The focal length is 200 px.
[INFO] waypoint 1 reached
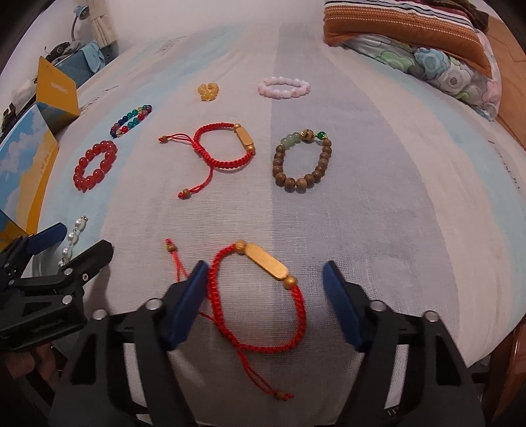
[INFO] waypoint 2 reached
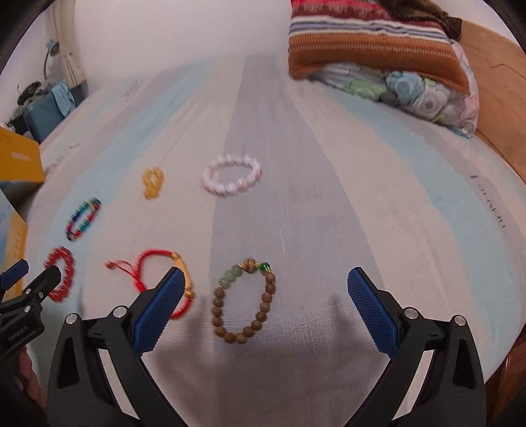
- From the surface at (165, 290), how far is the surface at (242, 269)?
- about 8.0 centimeters
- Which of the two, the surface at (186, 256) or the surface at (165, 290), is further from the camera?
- the surface at (186, 256)
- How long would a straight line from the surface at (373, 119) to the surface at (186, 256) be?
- about 48.7 centimeters
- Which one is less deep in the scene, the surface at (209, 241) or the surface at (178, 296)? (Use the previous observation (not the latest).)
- the surface at (178, 296)
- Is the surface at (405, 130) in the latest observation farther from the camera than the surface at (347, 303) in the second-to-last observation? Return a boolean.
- true
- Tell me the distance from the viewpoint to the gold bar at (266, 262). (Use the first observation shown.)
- about 11.4 centimeters
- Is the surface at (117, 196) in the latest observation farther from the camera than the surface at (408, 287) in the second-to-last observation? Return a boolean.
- true
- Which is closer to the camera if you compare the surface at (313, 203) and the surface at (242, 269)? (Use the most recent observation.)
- the surface at (242, 269)
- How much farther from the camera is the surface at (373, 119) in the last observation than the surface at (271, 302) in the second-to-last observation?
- 30.0 centimeters
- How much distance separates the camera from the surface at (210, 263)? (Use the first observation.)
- about 11.7 centimeters
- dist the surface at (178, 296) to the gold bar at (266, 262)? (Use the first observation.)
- about 5.3 centimeters
